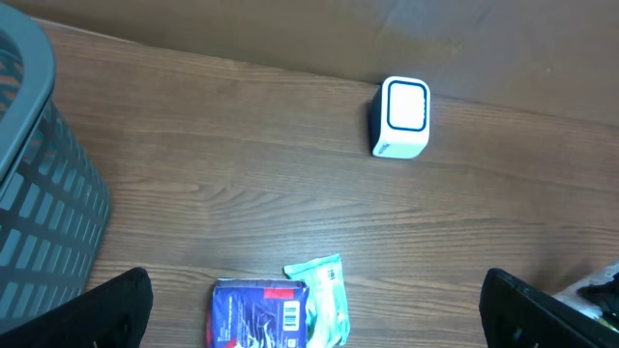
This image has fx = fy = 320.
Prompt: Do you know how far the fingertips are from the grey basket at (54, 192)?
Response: 30.3 centimeters

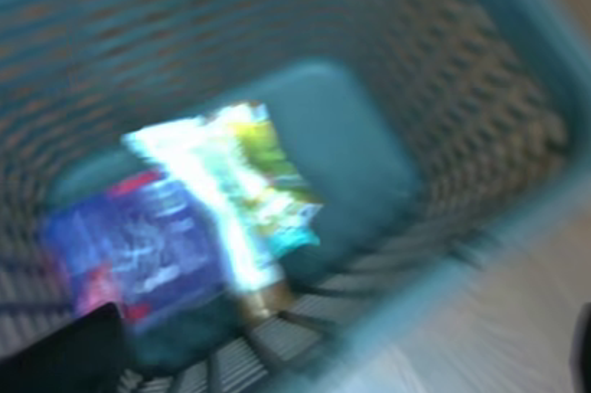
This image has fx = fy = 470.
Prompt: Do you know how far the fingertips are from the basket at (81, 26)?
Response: 31.0 centimeters

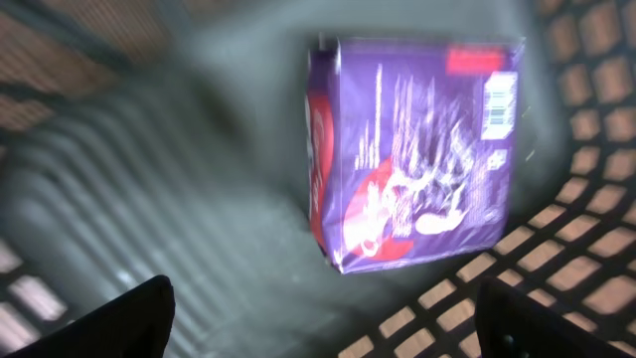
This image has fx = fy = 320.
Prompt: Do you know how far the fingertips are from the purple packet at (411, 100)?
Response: 11.6 centimeters

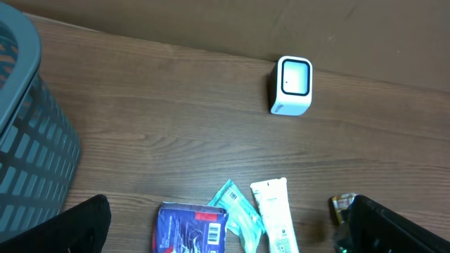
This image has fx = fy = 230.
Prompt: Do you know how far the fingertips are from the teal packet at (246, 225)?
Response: 37.3 centimeters

